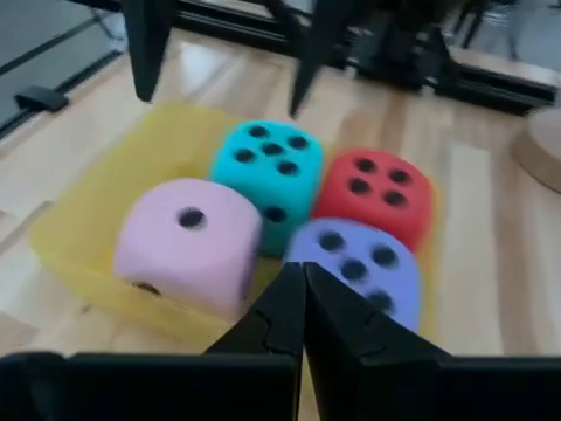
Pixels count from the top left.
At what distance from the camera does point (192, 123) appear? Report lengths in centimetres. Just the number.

35.5

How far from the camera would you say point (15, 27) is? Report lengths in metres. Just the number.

2.230

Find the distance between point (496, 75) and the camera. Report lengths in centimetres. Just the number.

55.7

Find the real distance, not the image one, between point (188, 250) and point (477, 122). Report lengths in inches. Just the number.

17.4

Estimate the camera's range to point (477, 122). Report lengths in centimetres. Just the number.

50.3

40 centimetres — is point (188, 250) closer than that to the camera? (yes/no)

Yes

